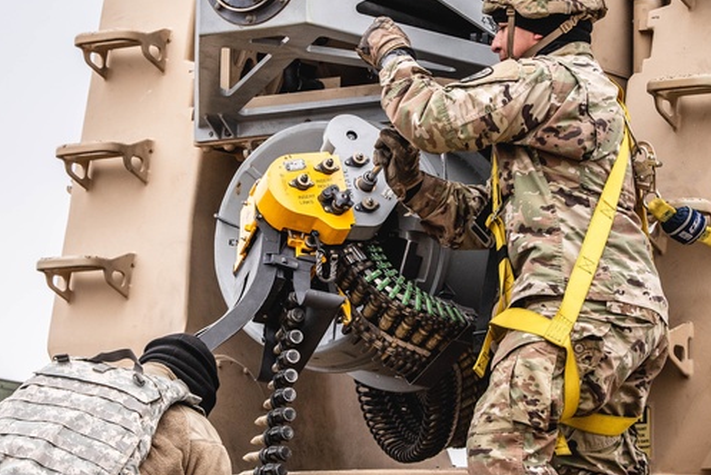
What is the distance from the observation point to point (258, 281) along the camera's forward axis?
778 centimetres

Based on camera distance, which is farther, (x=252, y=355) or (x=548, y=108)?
(x=252, y=355)

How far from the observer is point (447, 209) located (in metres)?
7.71

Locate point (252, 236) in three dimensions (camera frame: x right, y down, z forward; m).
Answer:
(-0.33, 0.00, 7.85)

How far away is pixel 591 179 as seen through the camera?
23.7ft

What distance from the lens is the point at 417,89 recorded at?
7.28 m

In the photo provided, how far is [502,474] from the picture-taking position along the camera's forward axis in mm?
6877

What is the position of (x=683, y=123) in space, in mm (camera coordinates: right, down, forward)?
(1051, -365, 7923)

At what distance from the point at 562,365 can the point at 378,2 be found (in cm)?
179

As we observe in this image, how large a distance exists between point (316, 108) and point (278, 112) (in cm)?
15

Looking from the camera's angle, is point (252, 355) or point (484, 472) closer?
point (484, 472)

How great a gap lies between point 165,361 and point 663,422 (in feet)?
5.58

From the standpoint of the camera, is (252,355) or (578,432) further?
(252,355)

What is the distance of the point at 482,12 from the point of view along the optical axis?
7823 millimetres

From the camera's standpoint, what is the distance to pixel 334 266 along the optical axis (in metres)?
7.82

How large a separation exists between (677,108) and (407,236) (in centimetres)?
96

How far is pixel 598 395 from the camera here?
710cm

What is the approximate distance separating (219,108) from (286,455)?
142cm

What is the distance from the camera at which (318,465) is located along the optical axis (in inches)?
351

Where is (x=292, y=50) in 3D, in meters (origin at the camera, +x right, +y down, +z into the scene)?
(-0.21, -0.63, 8.26)

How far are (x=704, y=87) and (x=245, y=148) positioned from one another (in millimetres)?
1697
